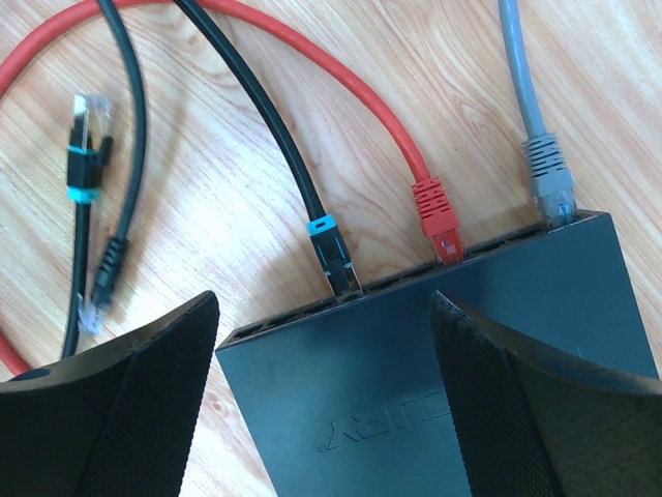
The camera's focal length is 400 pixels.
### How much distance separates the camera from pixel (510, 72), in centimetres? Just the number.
15.8

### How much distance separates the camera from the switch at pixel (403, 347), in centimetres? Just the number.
15.5

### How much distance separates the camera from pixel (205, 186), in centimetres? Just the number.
17.6

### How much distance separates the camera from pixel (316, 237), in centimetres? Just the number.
15.8

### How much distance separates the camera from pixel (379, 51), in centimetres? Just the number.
16.1

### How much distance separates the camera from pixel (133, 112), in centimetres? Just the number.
17.0

